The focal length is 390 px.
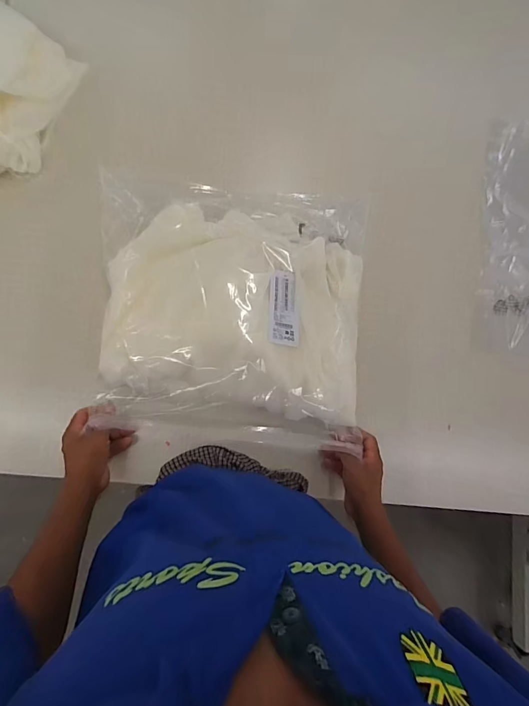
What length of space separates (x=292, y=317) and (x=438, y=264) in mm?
309

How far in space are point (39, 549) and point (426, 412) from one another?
23.55 inches

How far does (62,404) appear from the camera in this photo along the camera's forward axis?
0.62 meters

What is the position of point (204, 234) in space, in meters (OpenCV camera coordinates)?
(-0.090, -0.178, 0.586)

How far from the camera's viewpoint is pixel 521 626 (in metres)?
1.18

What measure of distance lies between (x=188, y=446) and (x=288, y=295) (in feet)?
0.95

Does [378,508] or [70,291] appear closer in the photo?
[378,508]

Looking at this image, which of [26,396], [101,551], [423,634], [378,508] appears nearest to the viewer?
[423,634]

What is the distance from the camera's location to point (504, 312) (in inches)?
27.58

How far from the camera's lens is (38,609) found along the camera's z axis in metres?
0.41

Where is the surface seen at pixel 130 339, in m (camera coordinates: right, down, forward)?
(-0.192, -0.019, 0.557)

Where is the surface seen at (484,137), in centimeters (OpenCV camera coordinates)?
(42.1, -41.3, 74.5)

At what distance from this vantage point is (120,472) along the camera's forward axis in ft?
1.96

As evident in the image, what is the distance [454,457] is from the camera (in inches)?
25.99

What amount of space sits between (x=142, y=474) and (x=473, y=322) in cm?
62.5

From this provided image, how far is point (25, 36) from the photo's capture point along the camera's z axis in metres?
0.58

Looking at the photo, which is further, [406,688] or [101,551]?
[101,551]

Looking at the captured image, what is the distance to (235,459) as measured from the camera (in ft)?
1.78

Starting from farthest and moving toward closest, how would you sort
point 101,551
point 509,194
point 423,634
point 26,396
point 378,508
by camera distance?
point 509,194, point 26,396, point 378,508, point 101,551, point 423,634

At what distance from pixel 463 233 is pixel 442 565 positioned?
1230mm

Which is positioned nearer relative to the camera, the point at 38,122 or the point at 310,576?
the point at 310,576

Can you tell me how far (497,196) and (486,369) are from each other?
1.064 ft

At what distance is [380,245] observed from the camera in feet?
2.35
